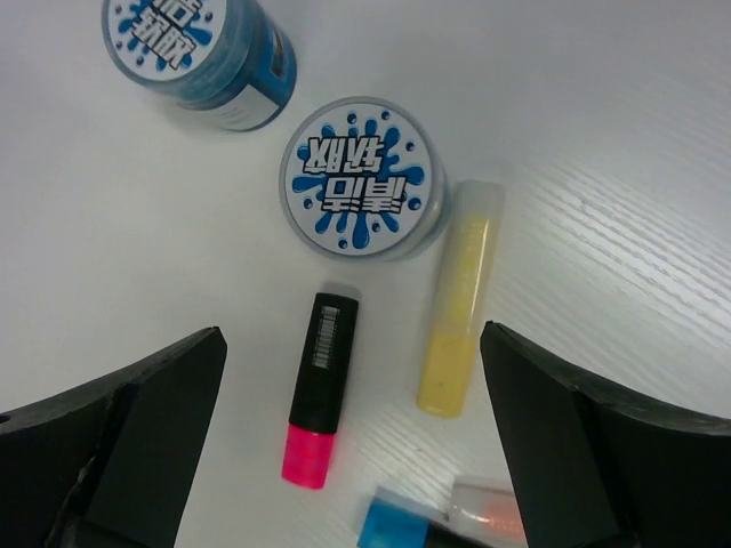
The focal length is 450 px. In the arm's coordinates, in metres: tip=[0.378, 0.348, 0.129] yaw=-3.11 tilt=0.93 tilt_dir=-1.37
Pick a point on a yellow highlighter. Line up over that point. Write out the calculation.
Yellow highlighter: pixel (459, 303)
Spot straight below the gripper: (396, 319)
Offset right in the image ≈ 0.033 m
Offset up in the image ≈ 0.009 m
Image right, in the arm's axes = (cos(yaw), sin(yaw)) = (cos(-3.11), sin(-3.11)) = (-1.000, -0.032)
Image up, in the arm's axes = (-sin(yaw), cos(yaw)) = (0.032, -1.000)
Move = offset right · image right + offset up · image up = 0.033 · (-1.000, -0.032) + 0.009 · (0.032, -1.000) = (-0.033, -0.010) m
New position = tip + move = (0.378, 0.348) + (-0.033, -0.010) = (0.345, 0.338) m
Length of the move = √((-0.033)² + (-0.010)²) = 0.034 m
Lined up already (within 0.02 m)? 0.034 ≥ 0.02, so no
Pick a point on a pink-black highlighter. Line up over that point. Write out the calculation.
Pink-black highlighter: pixel (320, 388)
Spot straight below the gripper: (396, 319)
Offset right in the image ≈ -0.039 m
Offset up in the image ≈ -0.036 m
Image right, in the arm's axes = (cos(yaw), sin(yaw)) = (cos(-3.11), sin(-3.11)) = (-1.000, -0.032)
Image up, in the arm's axes = (-sin(yaw), cos(yaw)) = (0.032, -1.000)
Move = offset right · image right + offset up · image up = -0.039 · (-1.000, -0.032) + (-0.036) · (0.032, -1.000) = (0.038, 0.037) m
New position = tip + move = (0.378, 0.348) + (0.038, 0.037) = (0.416, 0.385) m
Length of the move = √(0.038² + 0.037²) = 0.053 m
Lined up already (within 0.02 m)? 0.053 ≥ 0.02, so no
